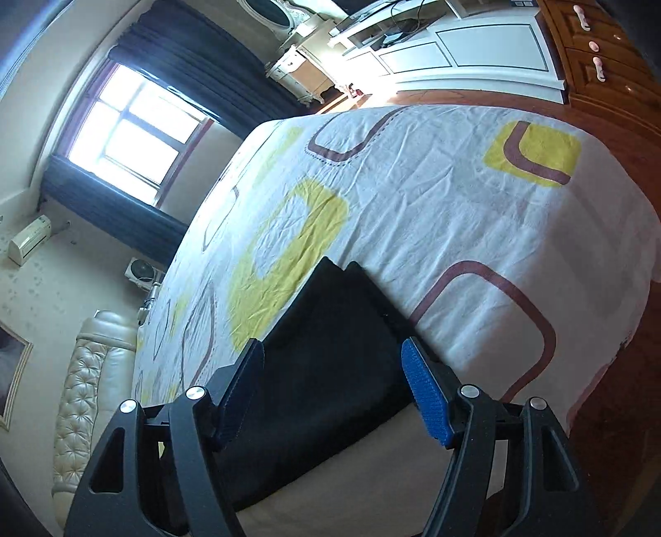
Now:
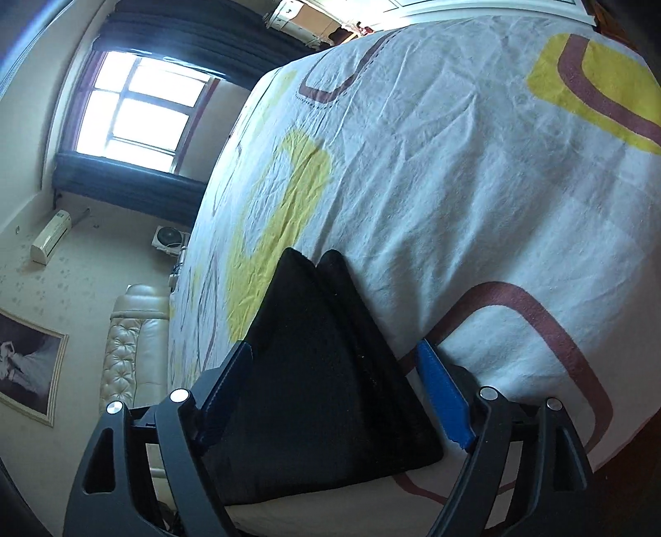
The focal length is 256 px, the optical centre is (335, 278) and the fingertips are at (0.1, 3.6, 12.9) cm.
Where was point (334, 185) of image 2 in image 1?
[353, 221]
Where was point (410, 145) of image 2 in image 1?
[410, 197]
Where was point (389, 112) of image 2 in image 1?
[394, 174]
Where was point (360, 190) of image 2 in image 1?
[374, 224]
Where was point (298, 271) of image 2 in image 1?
[333, 273]
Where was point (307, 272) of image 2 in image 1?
[340, 274]
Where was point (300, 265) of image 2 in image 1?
[334, 269]
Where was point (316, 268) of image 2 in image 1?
[344, 271]
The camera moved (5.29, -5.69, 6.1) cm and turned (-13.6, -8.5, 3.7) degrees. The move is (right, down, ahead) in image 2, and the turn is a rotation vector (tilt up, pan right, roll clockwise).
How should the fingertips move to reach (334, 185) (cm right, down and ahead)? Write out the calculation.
Same point in image 1: (353, 221)
Lens distortion: small
Without the rotation = (353, 221) rotated by (13.6, 8.5, -3.7) degrees = (389, 148)
Parallax in x = 389 - 334 = 55 px
Pixels from centre = 389 - 335 = 54 px
Depth = (focal length * move right - pixels from centre * move ahead) / parallax = (256 * 5.29 - 54 * 6.1) / 55 = (1354.24 - 329.4) / 55 = 1024.84 / 55 = 18.6 cm
Right of the camera ≈ 0.0 cm
Down from the camera ≈ -7.1 cm
Offset = (right, down, depth) - fingertips = (0.0, -7.1, 18.6) - (0.1, 3.6, 12.9) = (-0.1, -10.7, 5.7) cm
Between the fingers? no
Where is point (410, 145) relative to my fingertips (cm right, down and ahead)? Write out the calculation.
Same point in image 1: (410, 197)
Lens distortion: large, but it has little effect on this depth
Without the rotation = (410, 197) rotated by (13.6, 8.5, -3.7) degrees = (457, 108)
Parallax in x = 457 - 410 = 47 px
Pixels from centre = 457 - 335 = 122 px
Depth = (focal length * move right - pixels from centre * move ahead) / parallax = (256 * 5.29 - 122 * 6.1) / 47 = (1354.24 - 744.2) / 47 = 610.04 / 47 = 13.0 cm
Right of the camera ≈ 4.4 cm
Down from the camera ≈ -7.8 cm
Offset = (right, down, depth) - fingertips = (4.4, -7.8, 13.0) - (0.1, 3.6, 12.9) = (4.3, -11.4, 0.1) cm
Between the fingers? no
